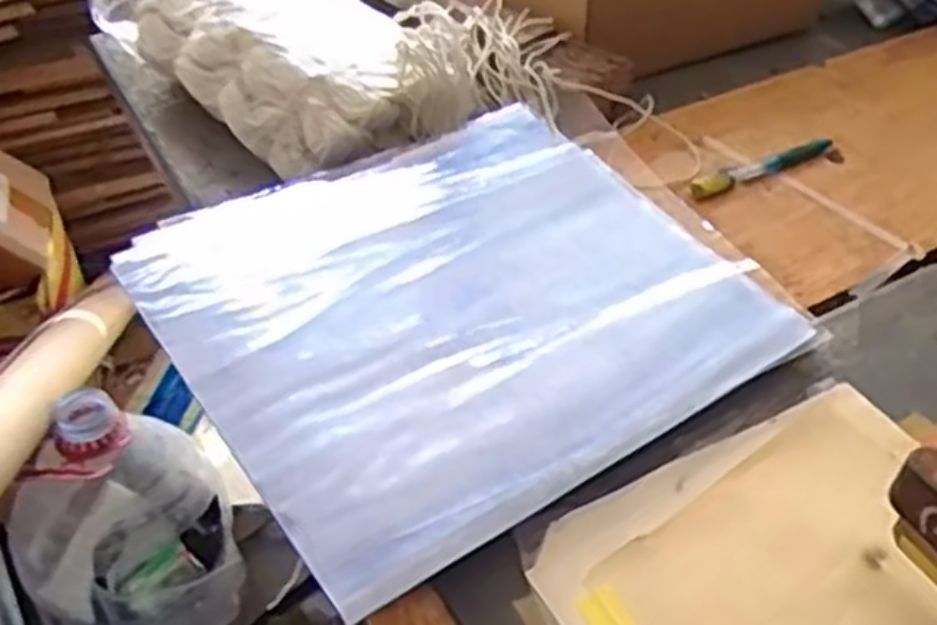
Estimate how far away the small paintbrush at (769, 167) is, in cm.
71.4
